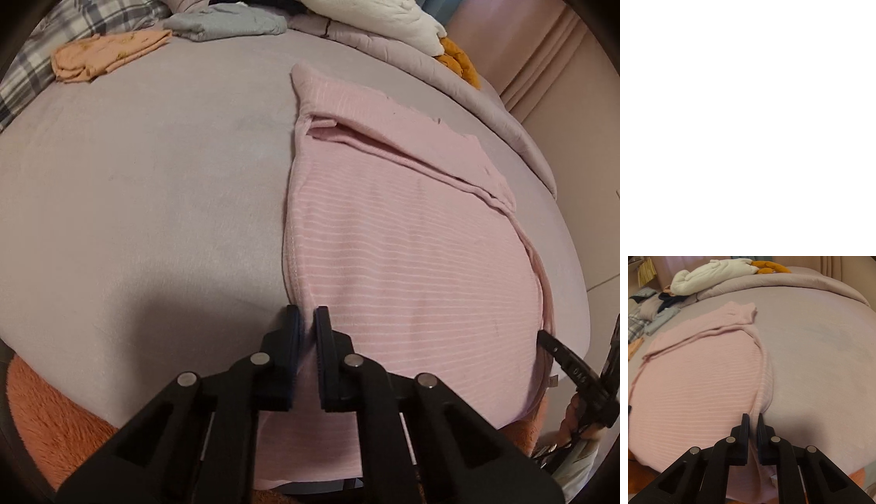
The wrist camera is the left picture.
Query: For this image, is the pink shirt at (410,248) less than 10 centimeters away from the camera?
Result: no
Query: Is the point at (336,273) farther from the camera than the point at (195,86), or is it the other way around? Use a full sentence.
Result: In terms of distance to the camera, between the point at (336,273) and the point at (195,86) the larger belongs to the point at (195,86).
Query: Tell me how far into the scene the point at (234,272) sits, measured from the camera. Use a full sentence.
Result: The point at (234,272) lies at roughly 11.8 centimeters from the camera.
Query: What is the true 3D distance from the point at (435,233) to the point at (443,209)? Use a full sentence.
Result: The distance of the point at (435,233) from the point at (443,209) is about 4.0 centimeters.
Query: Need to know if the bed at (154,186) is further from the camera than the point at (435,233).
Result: no
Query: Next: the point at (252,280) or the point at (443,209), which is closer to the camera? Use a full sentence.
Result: Measured from the camera, the closer of the point at (252,280) and the point at (443,209) is the point at (252,280).
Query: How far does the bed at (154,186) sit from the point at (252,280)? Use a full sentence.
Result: The distance from the point at (252,280) to the bed at (154,186) is 9.1 centimeters.
